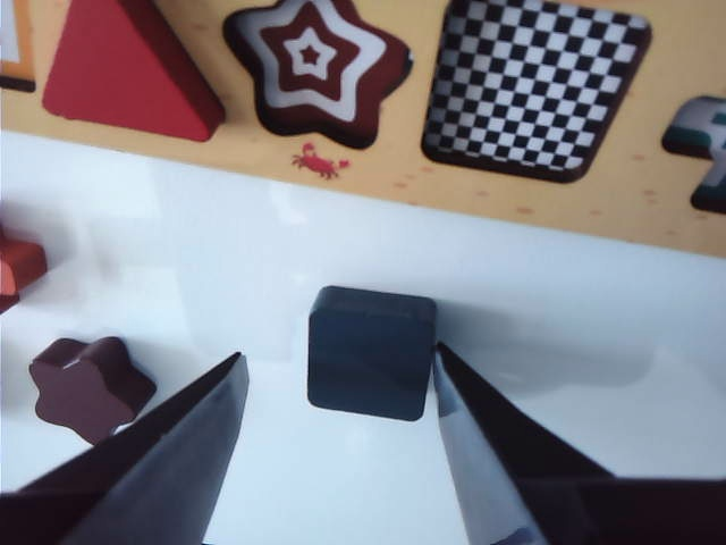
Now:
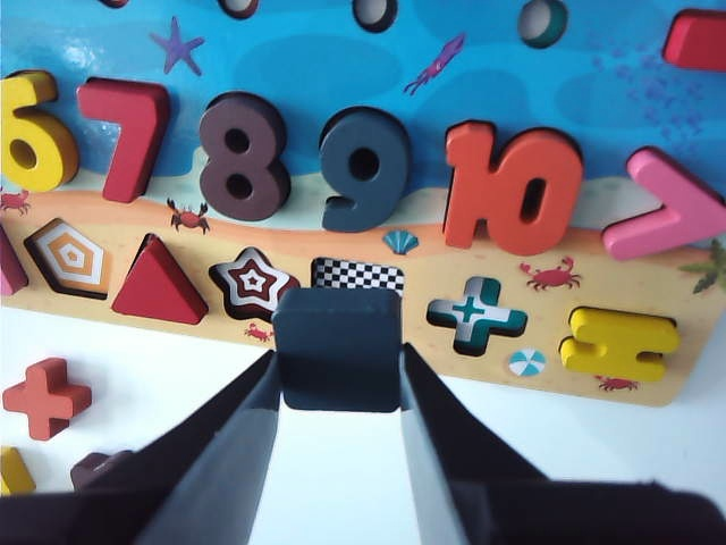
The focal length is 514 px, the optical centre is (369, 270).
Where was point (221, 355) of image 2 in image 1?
[255, 202]
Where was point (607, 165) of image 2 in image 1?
out of view
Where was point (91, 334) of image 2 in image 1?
[25, 157]
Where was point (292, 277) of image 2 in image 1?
[394, 44]
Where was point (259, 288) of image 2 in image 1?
[321, 73]
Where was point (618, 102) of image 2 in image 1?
out of view
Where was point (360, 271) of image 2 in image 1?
[542, 33]
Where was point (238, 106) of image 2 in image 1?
out of view
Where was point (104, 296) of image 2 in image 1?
[32, 86]
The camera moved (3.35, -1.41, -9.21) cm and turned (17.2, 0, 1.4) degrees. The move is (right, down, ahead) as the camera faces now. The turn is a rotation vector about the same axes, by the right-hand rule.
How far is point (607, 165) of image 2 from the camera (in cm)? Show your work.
Same point in image 1: out of view, so can't triangulate
Estimated depth ~ 15.4 cm
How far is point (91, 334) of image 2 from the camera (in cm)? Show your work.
Same point in image 1: (25, 157)
Lens distortion: small
Corrected for the turn = (25, 157) rotated by (-17.2, 0, -1.4) degrees = (30, 321)
Disparity in x = 30 - 91 = -61 px
Pixels from centre = 30 - 369 = -339 px
Depth = (focal length * move right - pixels from centre * move ahead) / disparity = (514 * 3.35 - (-339) * (-9.21)) / (-61) = (1721.9 - 3122.19) / (-61) = -1400.29 / (-61) = 23.0 cm
